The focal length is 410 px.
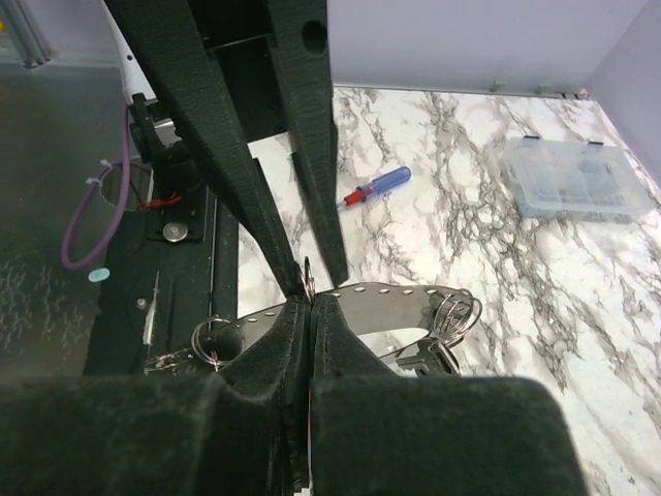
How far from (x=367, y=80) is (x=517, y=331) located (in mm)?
542

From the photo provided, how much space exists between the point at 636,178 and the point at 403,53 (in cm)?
45.2

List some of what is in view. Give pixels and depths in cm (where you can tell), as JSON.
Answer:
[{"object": "clear box", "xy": [573, 178]}, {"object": "whole screwdriver", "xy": [377, 187], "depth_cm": 58.8}, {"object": "keys", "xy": [421, 358]}]

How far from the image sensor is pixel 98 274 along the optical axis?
47.5 cm

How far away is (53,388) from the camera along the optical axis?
0.113ft

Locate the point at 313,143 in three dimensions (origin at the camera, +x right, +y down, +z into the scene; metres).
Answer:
(-0.007, -0.035, 0.131)

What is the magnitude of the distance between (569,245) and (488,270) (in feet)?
0.490

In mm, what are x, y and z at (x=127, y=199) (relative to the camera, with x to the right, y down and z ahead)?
(-276, -68, 538)

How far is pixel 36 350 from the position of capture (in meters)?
0.422

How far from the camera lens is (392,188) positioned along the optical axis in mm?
610

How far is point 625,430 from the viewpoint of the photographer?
0.459 m

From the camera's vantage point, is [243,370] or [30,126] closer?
[243,370]

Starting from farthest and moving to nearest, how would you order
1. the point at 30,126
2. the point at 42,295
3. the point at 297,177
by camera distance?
the point at 30,126
the point at 42,295
the point at 297,177

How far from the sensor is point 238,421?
0.039 m

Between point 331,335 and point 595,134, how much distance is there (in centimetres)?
85.0

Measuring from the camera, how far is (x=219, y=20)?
0.418ft

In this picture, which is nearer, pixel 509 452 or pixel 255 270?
pixel 509 452

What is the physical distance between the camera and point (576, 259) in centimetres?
58.3
